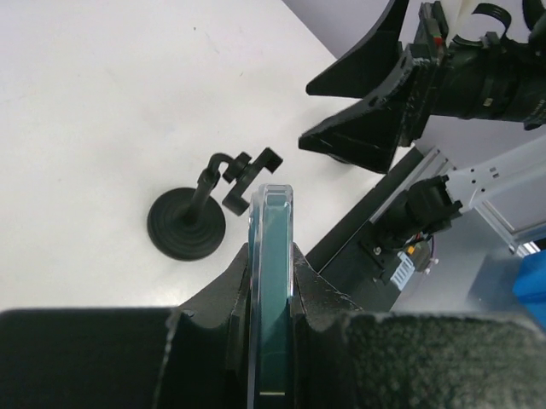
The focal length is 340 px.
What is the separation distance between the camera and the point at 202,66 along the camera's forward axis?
24.78 inches

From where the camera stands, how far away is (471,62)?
0.799ft

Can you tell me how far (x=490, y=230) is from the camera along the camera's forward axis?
2.589 feet

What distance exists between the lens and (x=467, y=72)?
244mm

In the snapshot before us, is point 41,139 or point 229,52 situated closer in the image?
point 41,139

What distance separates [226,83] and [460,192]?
45.3cm

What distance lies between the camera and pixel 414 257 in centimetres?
64.7

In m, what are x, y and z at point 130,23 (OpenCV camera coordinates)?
(-0.263, -0.339, 0.602)

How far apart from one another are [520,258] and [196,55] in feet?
2.818

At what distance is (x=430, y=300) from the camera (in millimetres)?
623

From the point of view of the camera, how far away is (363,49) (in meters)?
0.304

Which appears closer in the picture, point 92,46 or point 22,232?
point 22,232

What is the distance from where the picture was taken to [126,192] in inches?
18.72

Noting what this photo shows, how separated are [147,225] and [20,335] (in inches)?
18.08

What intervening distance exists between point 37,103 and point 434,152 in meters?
0.820

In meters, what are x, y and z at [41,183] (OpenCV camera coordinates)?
(-0.305, -0.035, 0.433)

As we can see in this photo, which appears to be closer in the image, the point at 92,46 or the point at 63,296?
the point at 63,296

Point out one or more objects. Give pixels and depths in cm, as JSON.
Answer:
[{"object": "phone", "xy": [271, 281], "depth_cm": 9.1}]
